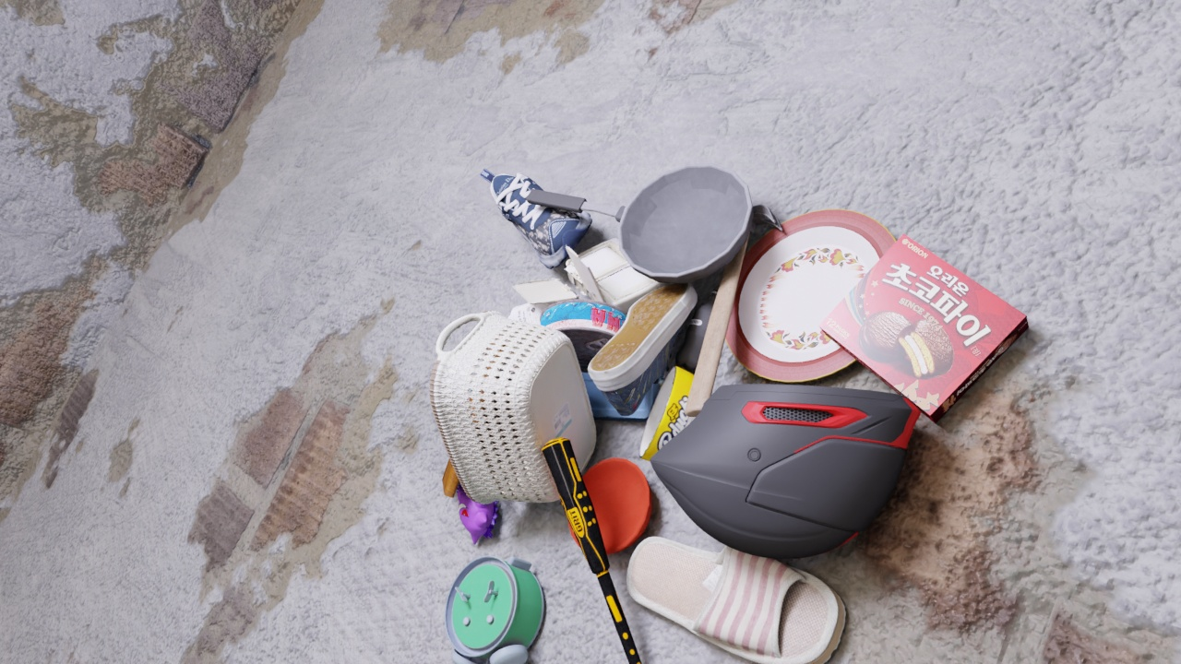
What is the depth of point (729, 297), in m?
1.00
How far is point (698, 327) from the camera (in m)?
1.06
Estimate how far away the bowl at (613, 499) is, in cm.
104.5
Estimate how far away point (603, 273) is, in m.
1.12
